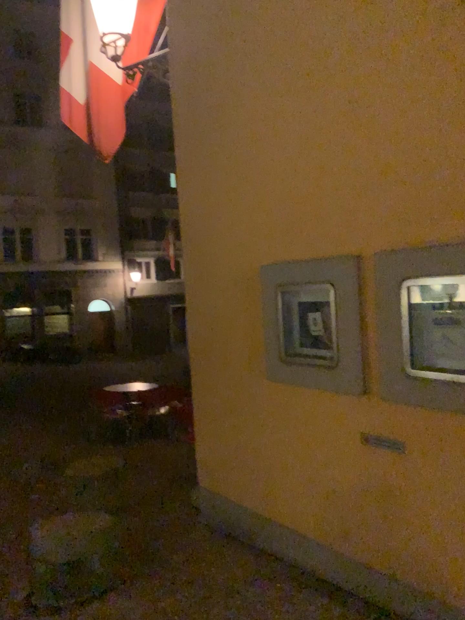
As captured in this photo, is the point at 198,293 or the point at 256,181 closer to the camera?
the point at 256,181

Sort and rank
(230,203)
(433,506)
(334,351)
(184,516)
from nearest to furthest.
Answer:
(433,506) → (334,351) → (230,203) → (184,516)

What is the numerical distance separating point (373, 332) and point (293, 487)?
3.84 feet

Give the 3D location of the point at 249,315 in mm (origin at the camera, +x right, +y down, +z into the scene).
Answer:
(115, 74, 3303)

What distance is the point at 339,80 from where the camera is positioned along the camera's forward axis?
2607mm

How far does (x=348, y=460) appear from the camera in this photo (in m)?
2.72

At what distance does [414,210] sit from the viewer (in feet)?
7.61

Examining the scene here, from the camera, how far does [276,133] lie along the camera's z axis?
3.01 m

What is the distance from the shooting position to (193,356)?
3832 mm

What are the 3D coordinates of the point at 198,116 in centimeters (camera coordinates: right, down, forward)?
(-23, -130, 358)

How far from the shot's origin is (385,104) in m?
2.40

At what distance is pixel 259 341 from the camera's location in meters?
3.24

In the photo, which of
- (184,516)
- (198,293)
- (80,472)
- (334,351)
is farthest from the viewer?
(80,472)

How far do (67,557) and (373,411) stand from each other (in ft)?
6.27

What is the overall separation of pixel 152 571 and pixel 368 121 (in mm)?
2832

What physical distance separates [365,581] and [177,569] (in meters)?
1.15

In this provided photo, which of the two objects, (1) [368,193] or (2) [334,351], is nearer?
(1) [368,193]

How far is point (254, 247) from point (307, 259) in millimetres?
471

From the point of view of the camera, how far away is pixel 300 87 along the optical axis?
282 cm

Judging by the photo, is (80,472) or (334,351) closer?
(334,351)

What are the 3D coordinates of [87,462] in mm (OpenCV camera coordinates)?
(-1262, 1395, 4520)

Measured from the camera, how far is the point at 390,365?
2.42m

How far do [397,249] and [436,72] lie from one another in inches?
30.0
